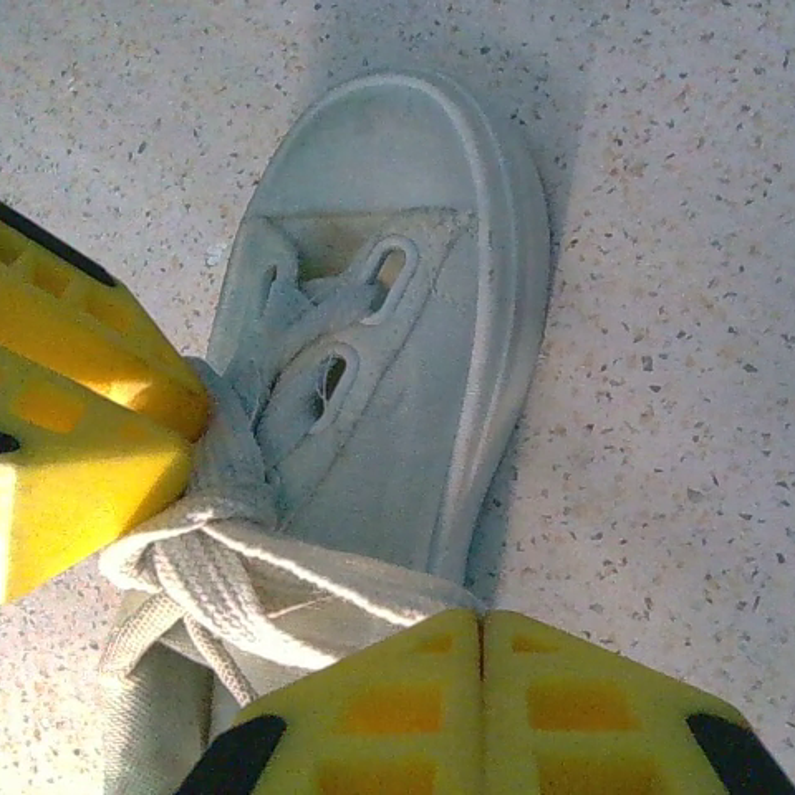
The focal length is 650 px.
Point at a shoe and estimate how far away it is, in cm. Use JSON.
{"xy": [381, 315], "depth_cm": 15.9}
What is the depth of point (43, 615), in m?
0.26
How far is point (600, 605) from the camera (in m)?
0.19
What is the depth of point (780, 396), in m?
0.18
